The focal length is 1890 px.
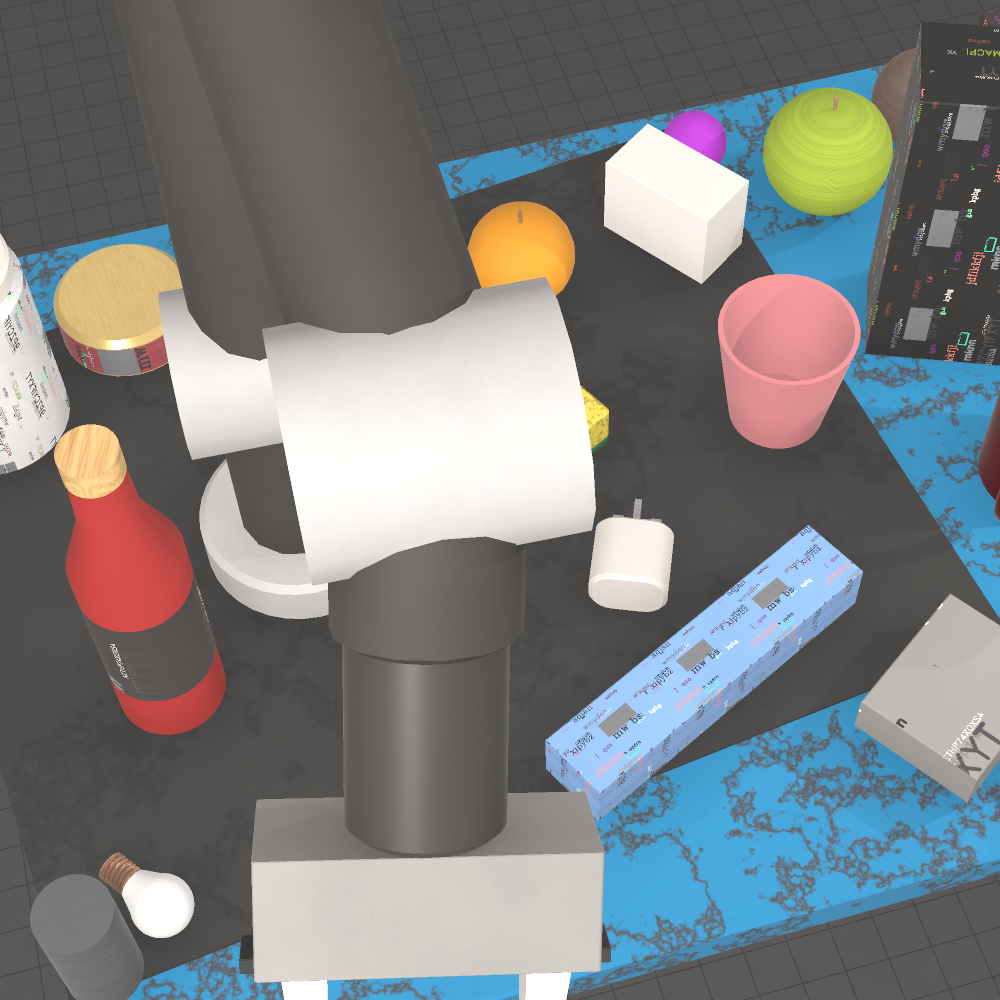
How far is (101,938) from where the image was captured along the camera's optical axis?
2.945 ft

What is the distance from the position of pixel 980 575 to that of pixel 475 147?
1333 mm

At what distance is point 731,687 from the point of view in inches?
40.11

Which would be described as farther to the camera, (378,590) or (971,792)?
(971,792)

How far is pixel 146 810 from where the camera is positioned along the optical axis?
1020 millimetres

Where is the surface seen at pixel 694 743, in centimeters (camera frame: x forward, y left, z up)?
(103.3, -10.6, -13.3)

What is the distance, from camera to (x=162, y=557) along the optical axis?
0.93 meters

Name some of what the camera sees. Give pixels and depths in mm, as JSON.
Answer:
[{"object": "bulb", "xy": [150, 896], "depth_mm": 958}, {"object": "cylinder", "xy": [87, 939], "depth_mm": 898}]

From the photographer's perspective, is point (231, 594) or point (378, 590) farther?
point (231, 594)

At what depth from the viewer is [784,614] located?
3.393ft

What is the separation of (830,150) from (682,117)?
0.11m

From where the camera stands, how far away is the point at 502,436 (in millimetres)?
595

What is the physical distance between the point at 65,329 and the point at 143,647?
11.14 inches

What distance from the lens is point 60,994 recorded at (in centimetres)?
172.9

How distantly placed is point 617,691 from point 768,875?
0.407ft

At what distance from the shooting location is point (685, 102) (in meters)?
2.33

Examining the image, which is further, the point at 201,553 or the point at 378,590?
the point at 201,553

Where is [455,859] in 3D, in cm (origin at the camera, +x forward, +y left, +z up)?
(65.0, 1.5, -12.3)
